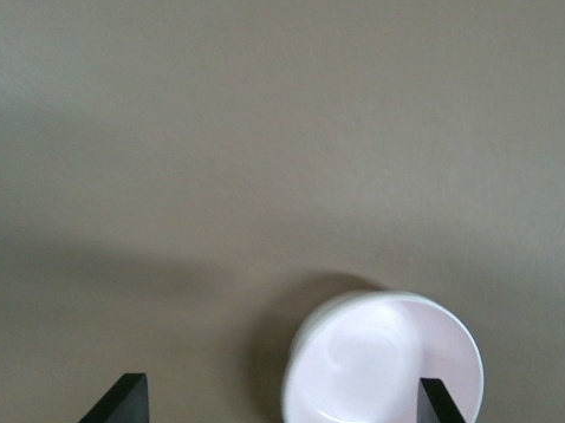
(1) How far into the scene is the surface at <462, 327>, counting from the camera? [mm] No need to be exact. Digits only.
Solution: 264
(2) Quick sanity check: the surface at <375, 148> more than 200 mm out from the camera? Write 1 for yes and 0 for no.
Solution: 1
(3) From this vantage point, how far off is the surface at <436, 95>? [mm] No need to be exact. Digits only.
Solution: 285
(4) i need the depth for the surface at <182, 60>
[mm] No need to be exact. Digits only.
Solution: 264
